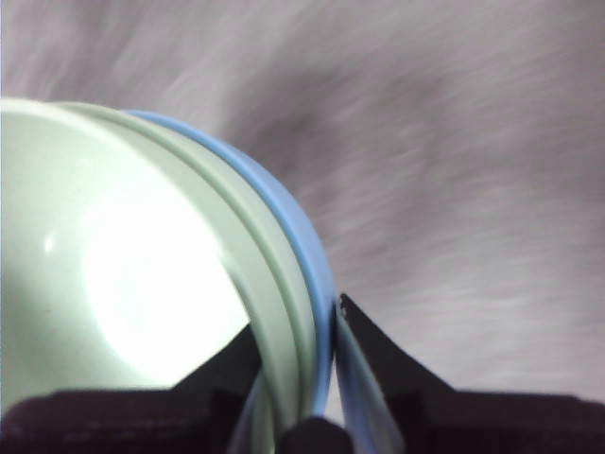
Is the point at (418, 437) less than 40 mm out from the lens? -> nope
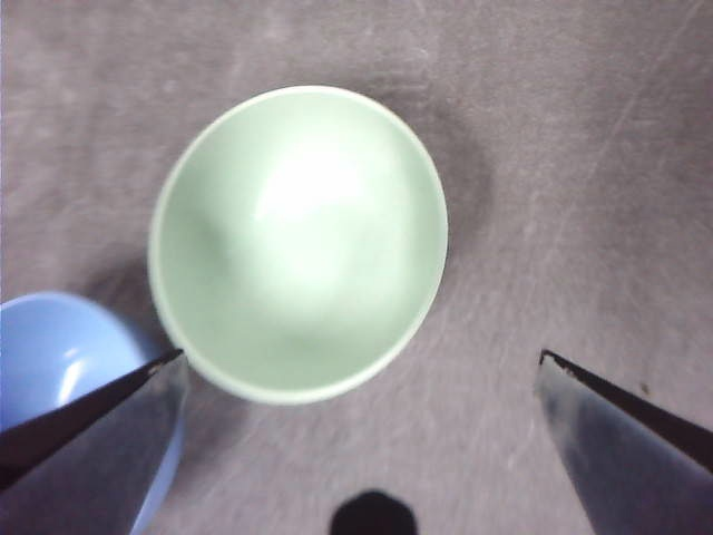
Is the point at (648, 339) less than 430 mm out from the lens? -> yep
